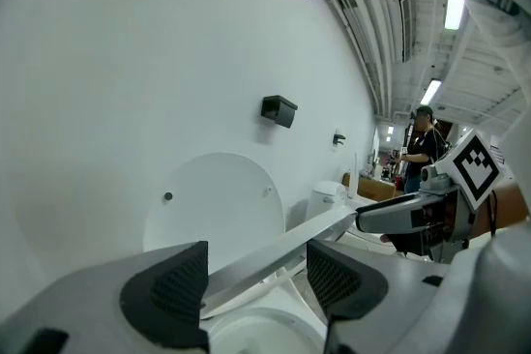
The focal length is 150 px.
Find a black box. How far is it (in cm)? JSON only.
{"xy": [280, 109], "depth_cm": 65.8}
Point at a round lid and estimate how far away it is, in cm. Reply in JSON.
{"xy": [220, 200], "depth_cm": 32.7}
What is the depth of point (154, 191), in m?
0.470
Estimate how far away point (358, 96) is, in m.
1.893
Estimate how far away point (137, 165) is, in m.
0.415
